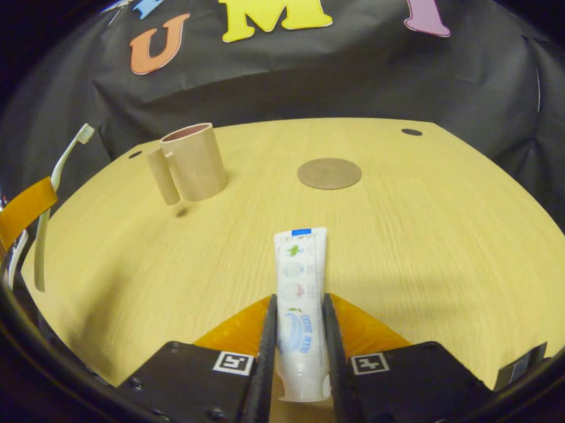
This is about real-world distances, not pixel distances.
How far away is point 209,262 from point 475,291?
25.4 centimetres

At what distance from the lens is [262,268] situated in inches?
7.27

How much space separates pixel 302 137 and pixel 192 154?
0.875ft

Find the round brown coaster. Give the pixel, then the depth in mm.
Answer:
(330, 173), 295 mm

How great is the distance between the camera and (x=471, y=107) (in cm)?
36.5

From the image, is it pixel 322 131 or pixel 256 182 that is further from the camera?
pixel 322 131

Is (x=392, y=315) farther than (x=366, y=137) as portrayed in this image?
No

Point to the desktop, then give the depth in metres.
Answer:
(444, 242), 0.168 metres

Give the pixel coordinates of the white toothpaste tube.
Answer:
[299, 283]

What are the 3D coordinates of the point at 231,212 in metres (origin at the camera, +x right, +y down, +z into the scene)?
(-0.062, 0.002, 0.256)

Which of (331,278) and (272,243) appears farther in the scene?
(272,243)

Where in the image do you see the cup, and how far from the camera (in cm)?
[193, 162], 24.9 cm

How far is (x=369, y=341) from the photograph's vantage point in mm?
80

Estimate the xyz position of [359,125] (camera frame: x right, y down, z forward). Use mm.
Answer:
(189, -244, 471)

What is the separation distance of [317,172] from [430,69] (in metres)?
0.533

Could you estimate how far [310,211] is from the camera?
0.772 feet

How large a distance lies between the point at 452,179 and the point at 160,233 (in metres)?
0.423

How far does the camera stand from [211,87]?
565mm

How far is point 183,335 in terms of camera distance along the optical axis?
136 millimetres

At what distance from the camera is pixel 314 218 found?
0.742 feet

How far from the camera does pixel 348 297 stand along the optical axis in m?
0.149
